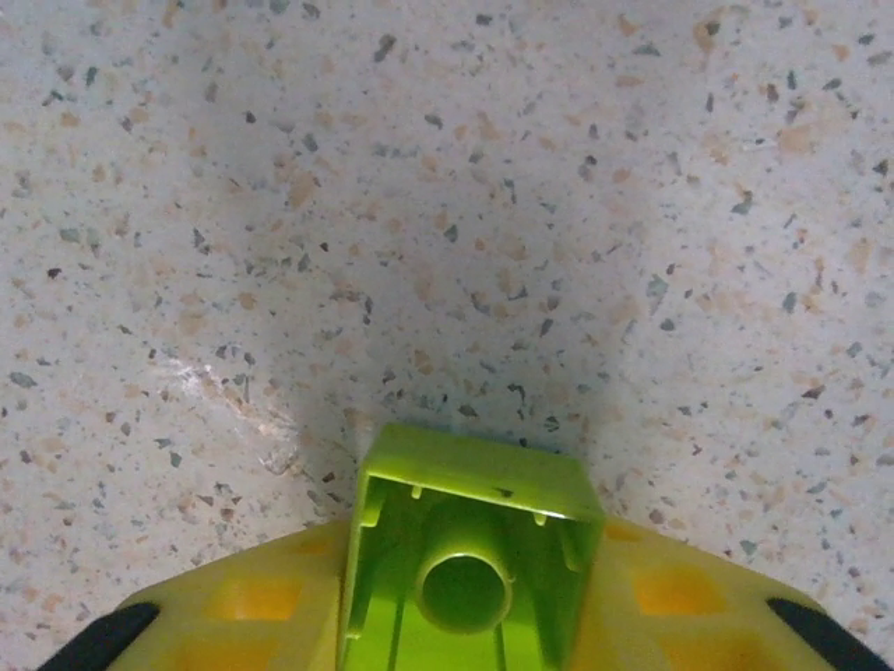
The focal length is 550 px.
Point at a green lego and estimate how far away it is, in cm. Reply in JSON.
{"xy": [477, 531], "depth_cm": 7.9}
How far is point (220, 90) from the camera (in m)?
0.08
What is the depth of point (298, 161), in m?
0.09
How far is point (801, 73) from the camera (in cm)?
7.9
